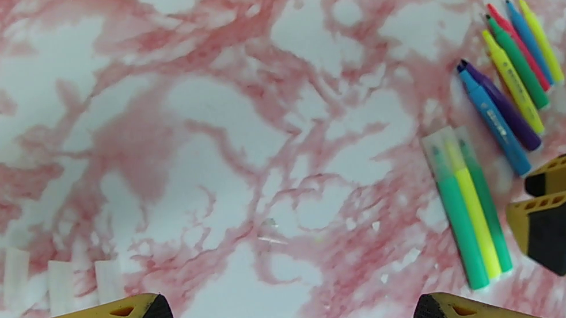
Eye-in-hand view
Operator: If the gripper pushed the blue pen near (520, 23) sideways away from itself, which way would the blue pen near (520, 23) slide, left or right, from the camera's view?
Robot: right
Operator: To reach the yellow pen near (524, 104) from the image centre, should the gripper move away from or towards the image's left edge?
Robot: away from
